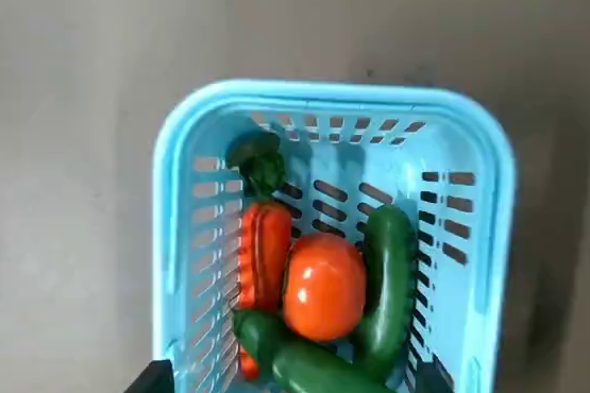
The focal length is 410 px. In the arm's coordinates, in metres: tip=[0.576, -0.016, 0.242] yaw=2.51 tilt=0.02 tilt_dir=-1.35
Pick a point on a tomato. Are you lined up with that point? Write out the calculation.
Tomato: at (324, 294)
Where the gripper would land: (313, 272)
Gap right in the image ~ 0.008 m
Gap up in the image ~ -0.018 m
Image right, in the arm's axes = (cos(yaw), sin(yaw)) = (cos(2.51), sin(2.51)) = (-0.807, 0.590)
Image up, in the arm's axes = (-sin(yaw), cos(yaw)) = (-0.590, -0.807)
Move = gap right * image right + gap up * image up = 0.008 * (-0.807, 0.590) + (-0.018) * (-0.590, -0.807) = (0.004, 0.019) m
New position = tip + move = (0.576, -0.016) + (0.004, 0.019) = (0.580, 0.003) m
Distance to move = sqrt(0.004**2 + 0.019**2) = 0.019 m
Lined up (within 0.02 m)? 0.019 < 0.02, so yes
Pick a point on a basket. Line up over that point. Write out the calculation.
Basket: at (426, 151)
Where the gripper would land: (313, 272)
Gap right in the image ~ 0.083 m
Gap up in the image ~ 0.091 m
Image right, in the arm's axes = (cos(yaw), sin(yaw)) = (cos(2.51), sin(2.51)) = (-0.807, 0.590)
Image up, in the arm's axes = (-sin(yaw), cos(yaw)) = (-0.590, -0.807)
Move = gap right * image right + gap up * image up = 0.083 * (-0.807, 0.590) + 0.091 * (-0.590, -0.807) = (-0.121, -0.024) m
New position = tip + move = (0.576, -0.016) + (-0.121, -0.024) = (0.455, -0.040) m
Distance to move = sqrt((-0.121)**2 + (-0.024)**2) = 0.123 m
Lined up to begin with (within 0.02 m)? 0.123 >= 0.02, so no
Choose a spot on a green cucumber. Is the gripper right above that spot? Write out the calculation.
Green cucumber: at (334, 390)
Where the gripper would land: (313, 272)
Gap right in the image ~ 0.015 m
Gap up in the image ~ -0.092 m
Image right, in the arm's axes = (cos(yaw), sin(yaw)) = (cos(2.51), sin(2.51)) = (-0.807, 0.590)
Image up, in the arm's axes = (-sin(yaw), cos(yaw)) = (-0.590, -0.807)
Move = gap right * image right + gap up * image up = 0.015 * (-0.807, 0.590) + (-0.092) * (-0.590, -0.807) = (0.042, 0.083) m
New position = tip + move = (0.576, -0.016) + (0.042, 0.083) = (0.618, 0.067) m
Distance to move = sqrt(0.042**2 + 0.083**2) = 0.093 m
Lined up (within 0.02 m)? 0.093 >= 0.02, so no
